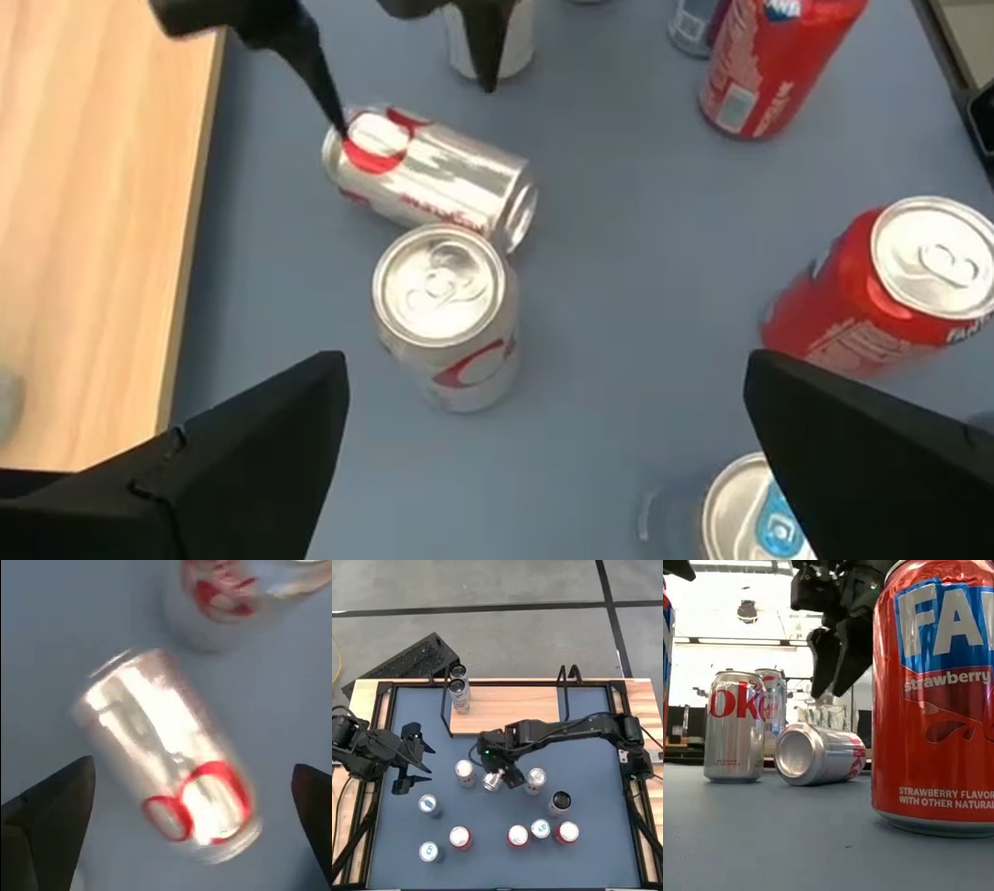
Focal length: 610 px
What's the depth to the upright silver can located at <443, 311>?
24.6 centimeters
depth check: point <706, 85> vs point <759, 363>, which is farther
point <706, 85>
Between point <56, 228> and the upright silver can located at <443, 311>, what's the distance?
26.0 centimeters
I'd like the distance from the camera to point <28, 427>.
30.2 centimeters
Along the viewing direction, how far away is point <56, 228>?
34.9 centimeters
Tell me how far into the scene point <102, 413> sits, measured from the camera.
30.5 centimeters
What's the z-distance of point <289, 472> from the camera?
8.2 centimeters
